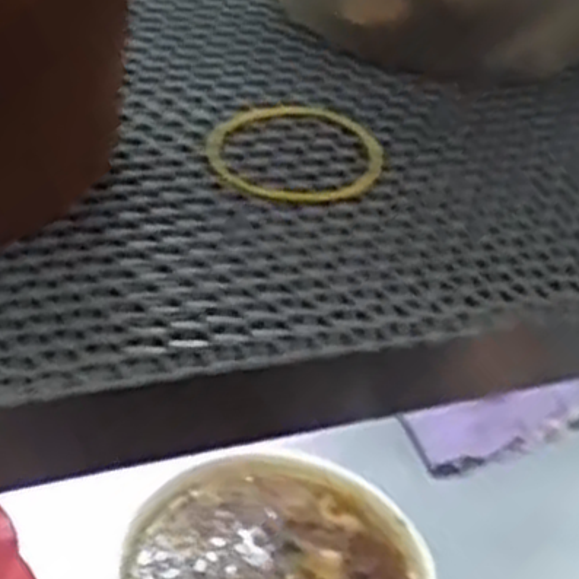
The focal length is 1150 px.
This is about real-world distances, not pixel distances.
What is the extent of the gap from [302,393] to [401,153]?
9.7 centimetres

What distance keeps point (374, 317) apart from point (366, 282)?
0.013 meters

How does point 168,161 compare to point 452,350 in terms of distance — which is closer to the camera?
point 452,350

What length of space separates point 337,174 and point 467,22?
7.9 centimetres

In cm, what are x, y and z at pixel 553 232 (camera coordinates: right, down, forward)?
(7.0, -1.5, 30.8)

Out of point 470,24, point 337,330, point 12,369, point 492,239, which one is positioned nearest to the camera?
point 12,369

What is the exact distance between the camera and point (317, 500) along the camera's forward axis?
0.704m

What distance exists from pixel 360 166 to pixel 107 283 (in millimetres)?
89

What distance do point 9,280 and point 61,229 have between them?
2.4cm

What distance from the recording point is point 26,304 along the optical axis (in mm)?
264

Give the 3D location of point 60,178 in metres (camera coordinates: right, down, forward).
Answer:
(-0.059, -0.029, 0.294)

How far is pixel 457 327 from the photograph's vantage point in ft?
0.898

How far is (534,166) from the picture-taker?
333 millimetres

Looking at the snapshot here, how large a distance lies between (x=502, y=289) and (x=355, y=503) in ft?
1.416

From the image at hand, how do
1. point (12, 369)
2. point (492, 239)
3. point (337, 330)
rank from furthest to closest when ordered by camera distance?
point (492, 239), point (337, 330), point (12, 369)

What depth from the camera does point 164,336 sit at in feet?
0.850

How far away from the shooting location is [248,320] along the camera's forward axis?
269 millimetres

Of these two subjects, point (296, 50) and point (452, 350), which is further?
point (296, 50)

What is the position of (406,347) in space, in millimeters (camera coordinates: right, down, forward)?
(27, 13, 267)

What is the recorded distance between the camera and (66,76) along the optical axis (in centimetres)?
29.1

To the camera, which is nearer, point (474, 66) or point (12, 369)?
point (12, 369)

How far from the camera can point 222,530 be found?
672 millimetres

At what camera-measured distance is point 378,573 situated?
66.2cm
